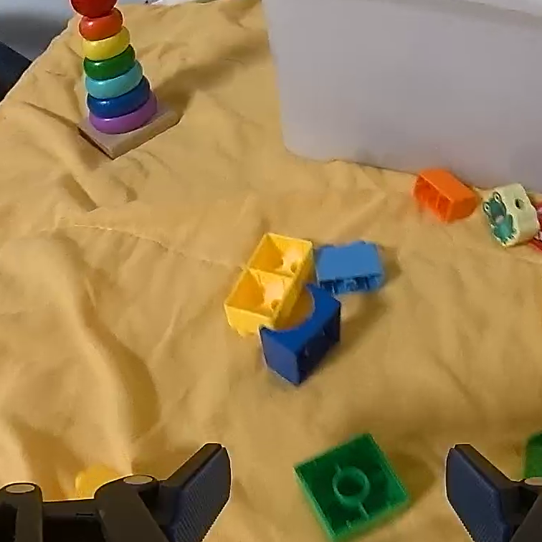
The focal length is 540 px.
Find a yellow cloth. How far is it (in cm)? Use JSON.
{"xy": [50, 327], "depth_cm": 23.4}
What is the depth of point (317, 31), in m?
0.24
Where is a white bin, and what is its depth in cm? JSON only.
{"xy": [481, 62], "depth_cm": 23.1}
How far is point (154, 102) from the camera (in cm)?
33.9
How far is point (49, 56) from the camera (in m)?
0.39
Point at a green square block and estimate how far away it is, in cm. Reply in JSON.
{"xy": [350, 497], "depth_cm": 17.8}
